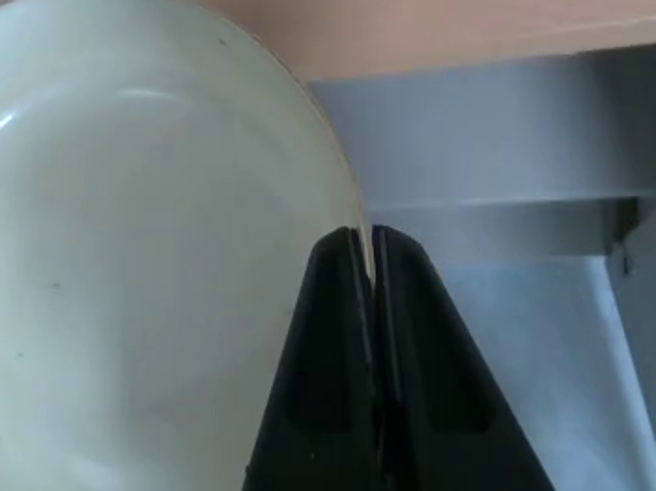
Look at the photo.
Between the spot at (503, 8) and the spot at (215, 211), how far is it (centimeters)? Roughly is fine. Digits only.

13

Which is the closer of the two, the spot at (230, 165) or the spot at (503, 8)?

spot at (230, 165)

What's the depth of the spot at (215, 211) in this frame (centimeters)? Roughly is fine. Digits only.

15

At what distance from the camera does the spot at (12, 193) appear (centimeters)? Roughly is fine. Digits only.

16

